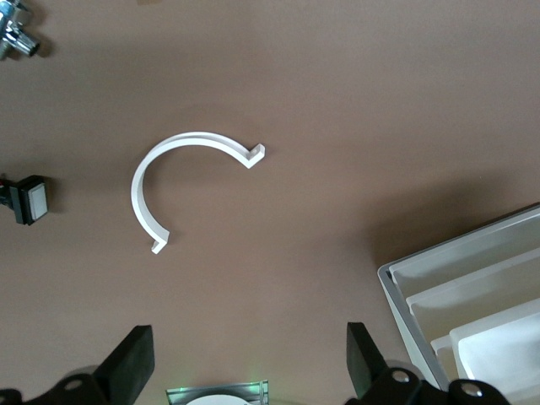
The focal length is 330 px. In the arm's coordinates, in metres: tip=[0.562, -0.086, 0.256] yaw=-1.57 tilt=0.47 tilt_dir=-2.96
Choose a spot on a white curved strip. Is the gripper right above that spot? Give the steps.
White curved strip: pixel (248, 158)
Going straight down, the gripper lands at: (242, 148)
Gap right in the picture: about 0.006 m
Gap up in the picture: about -0.010 m
Picture right, in the arm's axes = (cos(yaw), sin(yaw)) = (cos(-1.57), sin(-1.57)) = (0.001, -1.000)
Picture up, in the arm's axes = (-sin(yaw), cos(yaw)) = (1.000, 0.001)
Move = gap right * picture right + gap up * picture up = 0.006 * (0.001, -1.000) + (-0.010) * (1.000, 0.001) = (-0.010, -0.006) m
Goal = tip + move = (0.562, -0.086) + (-0.010, -0.006) = (0.552, -0.092) m
Distance to move = sqrt((-0.010)^2 + (-0.006)^2) = 0.012 m
Lined up (within 0.02 m)? 0.012 < 0.02, so yes
